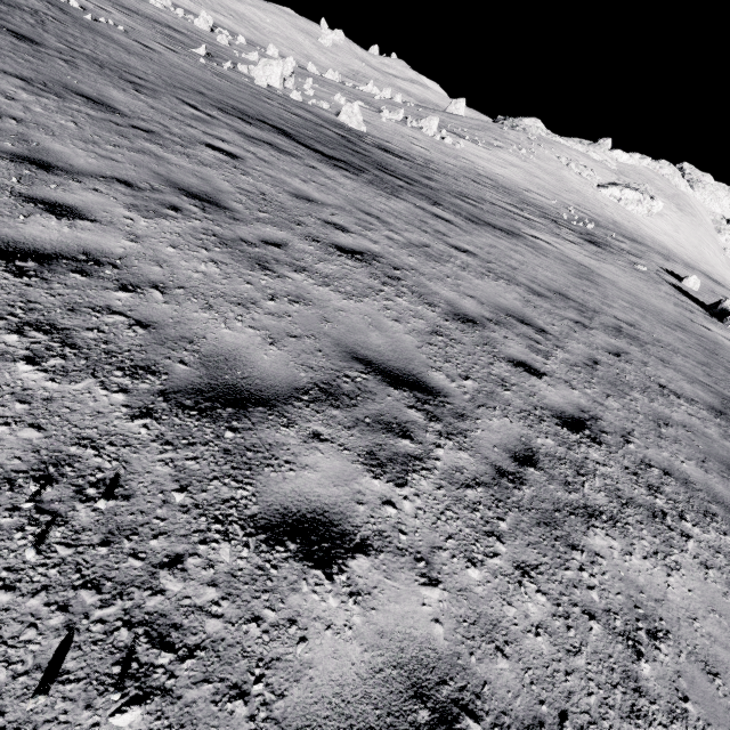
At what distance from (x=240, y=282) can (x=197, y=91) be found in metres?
11.6

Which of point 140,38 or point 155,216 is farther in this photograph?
point 140,38

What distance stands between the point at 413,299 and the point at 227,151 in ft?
18.2

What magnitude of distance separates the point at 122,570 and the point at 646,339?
39.1 ft

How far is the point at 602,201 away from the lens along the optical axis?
155 ft

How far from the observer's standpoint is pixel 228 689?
152 cm

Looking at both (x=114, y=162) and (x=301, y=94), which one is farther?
(x=301, y=94)

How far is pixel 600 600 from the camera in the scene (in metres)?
2.59

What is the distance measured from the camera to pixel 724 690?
2.43 meters

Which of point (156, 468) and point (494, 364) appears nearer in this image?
point (156, 468)

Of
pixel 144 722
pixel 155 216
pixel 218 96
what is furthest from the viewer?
pixel 218 96

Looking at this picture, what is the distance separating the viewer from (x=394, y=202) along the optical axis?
10.4 meters

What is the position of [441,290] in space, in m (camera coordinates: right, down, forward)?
(1.33, -1.29, 6.30)

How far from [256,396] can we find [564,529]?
2706 mm

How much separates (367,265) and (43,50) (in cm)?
934

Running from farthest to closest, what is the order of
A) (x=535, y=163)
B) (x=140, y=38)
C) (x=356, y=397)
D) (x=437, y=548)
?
1. (x=535, y=163)
2. (x=140, y=38)
3. (x=356, y=397)
4. (x=437, y=548)

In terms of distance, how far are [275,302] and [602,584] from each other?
3.77 meters

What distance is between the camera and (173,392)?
2.53 metres

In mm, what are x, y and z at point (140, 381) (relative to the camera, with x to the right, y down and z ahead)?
(-1533, 113, 2496)

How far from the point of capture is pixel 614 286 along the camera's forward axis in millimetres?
14805

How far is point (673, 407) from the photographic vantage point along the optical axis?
6.33 meters

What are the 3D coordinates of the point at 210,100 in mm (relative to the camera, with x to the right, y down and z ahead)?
(-4764, -8139, 11250)

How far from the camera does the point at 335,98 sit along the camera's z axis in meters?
29.6
